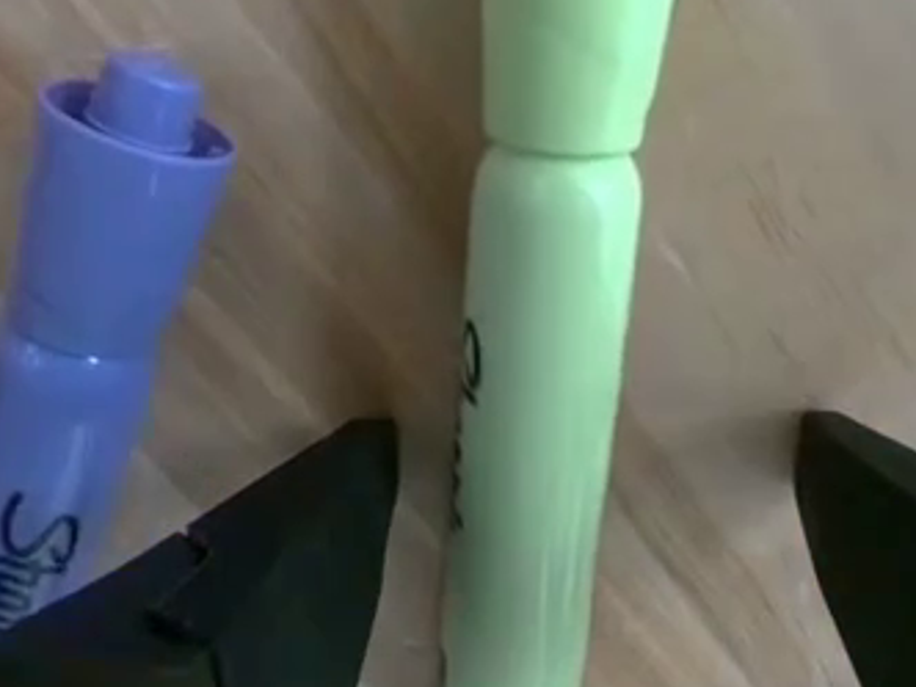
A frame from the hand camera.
Q: from the fingertips, is the light green marker located at (542, 296) under 9 cm away
Reply YES or NO.
A: YES
Q: Estimate the distance from the camera to the purple marker located at (75, 351). (in cm)
A: It's about 7.9 cm away.
Q: How much should the hand move in the plane normal to the approach direction to point right at the purple marker located at (75, 351) (cm)?
A: Translate 4.9 cm left and 2.3 cm up.
